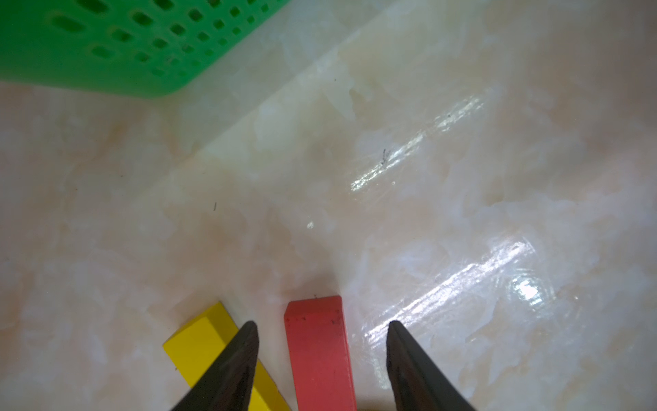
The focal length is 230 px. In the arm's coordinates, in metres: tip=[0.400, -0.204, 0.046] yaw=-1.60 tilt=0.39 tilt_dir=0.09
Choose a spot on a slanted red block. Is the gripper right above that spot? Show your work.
Slanted red block: pixel (316, 330)
Going straight down, the gripper lands at: (326, 305)
Error right in the image ~ -0.006 m
Error up in the image ~ -0.010 m
Image right, in the arm's axes = (cos(yaw), sin(yaw)) = (cos(-1.60), sin(-1.60)) = (-0.029, -1.000)
Image up, in the arm's axes = (-sin(yaw), cos(yaw)) = (1.000, -0.029)
Move = error right * image right + error up * image up = -0.006 * (-0.029, -1.000) + (-0.010) * (1.000, -0.029) = (-0.010, 0.006) m
New position = tip + move = (0.400, -0.204) + (-0.010, 0.006) = (0.390, -0.198) m
Length of the move = sqrt((-0.010)**2 + 0.006**2) = 0.012 m
Lined up (within 0.02 m)? 0.012 < 0.02, so yes
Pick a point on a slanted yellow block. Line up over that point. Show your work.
Slanted yellow block: pixel (197, 343)
Going straight down, the gripper lands at: (326, 305)
Error right in the image ~ -0.066 m
Error up in the image ~ -0.018 m
Image right, in the arm's axes = (cos(yaw), sin(yaw)) = (cos(-1.60), sin(-1.60)) = (-0.029, -1.000)
Image up, in the arm's axes = (-sin(yaw), cos(yaw)) = (1.000, -0.029)
Move = error right * image right + error up * image up = -0.066 * (-0.029, -1.000) + (-0.018) * (1.000, -0.029) = (-0.016, 0.067) m
New position = tip + move = (0.400, -0.204) + (-0.016, 0.067) = (0.384, -0.137) m
Length of the move = sqrt((-0.016)**2 + 0.067**2) = 0.069 m
Already lined up (within 0.02 m)? 0.069 >= 0.02, so no
